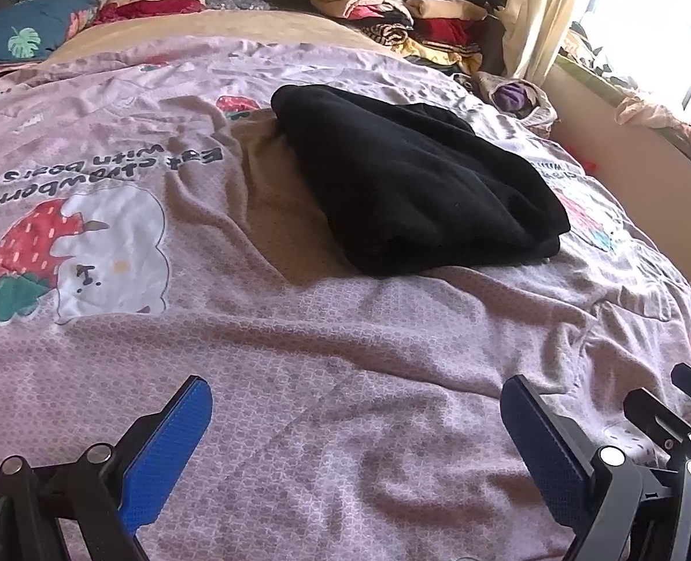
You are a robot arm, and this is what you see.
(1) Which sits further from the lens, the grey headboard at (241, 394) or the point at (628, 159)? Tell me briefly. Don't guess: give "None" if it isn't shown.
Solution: None
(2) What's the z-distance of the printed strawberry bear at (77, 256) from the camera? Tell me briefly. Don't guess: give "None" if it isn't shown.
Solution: Estimated at 18.5 centimetres.
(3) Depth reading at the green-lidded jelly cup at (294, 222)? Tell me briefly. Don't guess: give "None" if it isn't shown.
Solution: None
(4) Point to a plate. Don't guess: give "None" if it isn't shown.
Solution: None
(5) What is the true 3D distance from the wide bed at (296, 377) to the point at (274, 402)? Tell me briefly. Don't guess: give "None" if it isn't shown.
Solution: approx 1.6 centimetres
